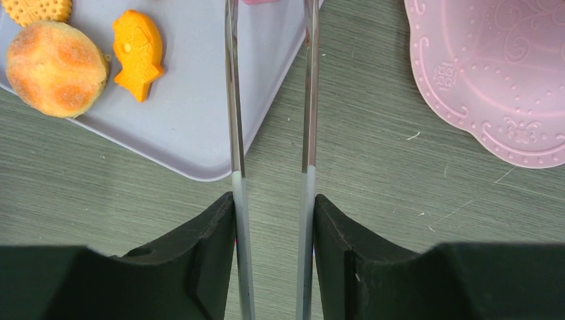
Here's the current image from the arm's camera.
### Suppose a grasp at the current spot misses the fish-shaped cake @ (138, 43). Seen from the camera, which side of the empty grasp is the fish-shaped cake on, left or right?
(A) right
(B) left
B

### Swinging the camera left or right: which one points it more at the fish-shaped cake?
(A) right
(B) left
B

